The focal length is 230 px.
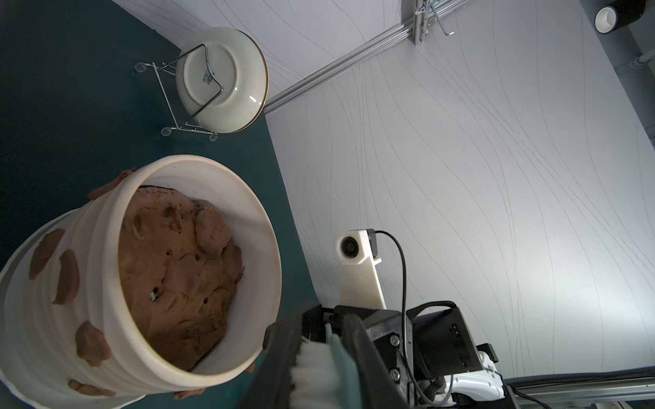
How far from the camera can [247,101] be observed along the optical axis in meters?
0.396

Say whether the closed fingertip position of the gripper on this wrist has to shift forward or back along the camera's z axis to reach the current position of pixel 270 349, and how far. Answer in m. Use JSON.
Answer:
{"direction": "back", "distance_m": 0.020}

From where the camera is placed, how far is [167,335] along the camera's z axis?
21.5cm

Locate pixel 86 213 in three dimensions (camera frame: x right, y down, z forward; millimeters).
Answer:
(-176, 11, 169)

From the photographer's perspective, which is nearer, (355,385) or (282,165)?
(355,385)

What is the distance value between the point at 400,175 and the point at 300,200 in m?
0.342

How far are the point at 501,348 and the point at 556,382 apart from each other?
0.378 feet

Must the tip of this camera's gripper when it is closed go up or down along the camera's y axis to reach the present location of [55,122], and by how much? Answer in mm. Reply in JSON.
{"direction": "up", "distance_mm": 135}

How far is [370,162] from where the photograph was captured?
739mm

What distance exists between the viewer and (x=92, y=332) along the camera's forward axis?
14.2 centimetres

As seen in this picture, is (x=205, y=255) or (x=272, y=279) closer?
(x=205, y=255)

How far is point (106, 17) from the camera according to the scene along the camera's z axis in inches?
14.59

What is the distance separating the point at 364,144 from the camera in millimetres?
746

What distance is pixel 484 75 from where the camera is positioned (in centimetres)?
65.2

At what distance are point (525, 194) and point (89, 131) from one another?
36.19 inches

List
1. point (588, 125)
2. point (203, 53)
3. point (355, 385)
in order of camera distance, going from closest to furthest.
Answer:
1. point (355, 385)
2. point (203, 53)
3. point (588, 125)

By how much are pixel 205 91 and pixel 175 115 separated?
9.5 centimetres

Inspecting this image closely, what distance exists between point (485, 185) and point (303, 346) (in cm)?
74.2

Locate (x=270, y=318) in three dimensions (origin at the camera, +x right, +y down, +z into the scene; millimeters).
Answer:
(-64, 131, 268)

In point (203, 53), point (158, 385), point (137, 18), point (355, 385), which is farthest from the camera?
point (137, 18)

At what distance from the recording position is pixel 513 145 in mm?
633

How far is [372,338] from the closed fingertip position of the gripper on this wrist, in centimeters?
9.4

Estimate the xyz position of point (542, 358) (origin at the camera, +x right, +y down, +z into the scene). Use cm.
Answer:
(58.7, 40.5, 61.6)

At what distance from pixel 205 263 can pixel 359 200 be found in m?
0.546

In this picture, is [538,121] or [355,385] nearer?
[355,385]

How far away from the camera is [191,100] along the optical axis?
0.398 m

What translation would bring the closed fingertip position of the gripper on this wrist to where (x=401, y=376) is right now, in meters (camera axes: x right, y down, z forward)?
(0.055, 0.069, 0.069)
